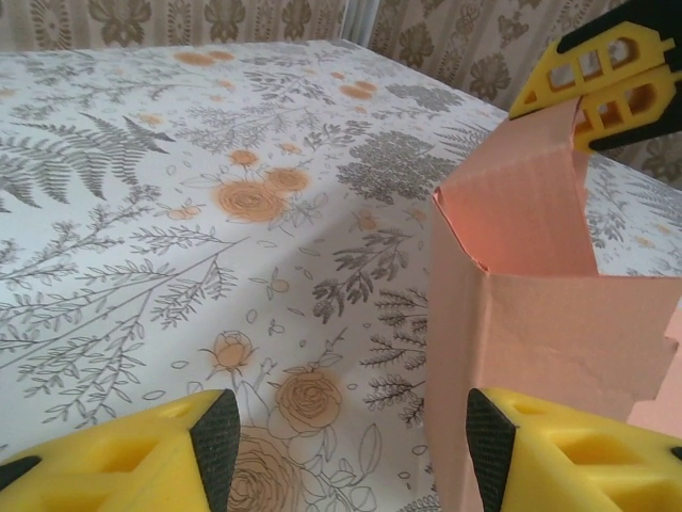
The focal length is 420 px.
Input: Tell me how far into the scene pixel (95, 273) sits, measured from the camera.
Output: Approx. 0.191 m
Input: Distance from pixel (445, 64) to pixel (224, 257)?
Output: Approx. 0.618 m
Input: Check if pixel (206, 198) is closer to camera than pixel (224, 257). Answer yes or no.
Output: No
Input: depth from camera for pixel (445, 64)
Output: Approx. 0.693 m
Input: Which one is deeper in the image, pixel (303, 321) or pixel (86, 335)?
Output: Pixel (303, 321)
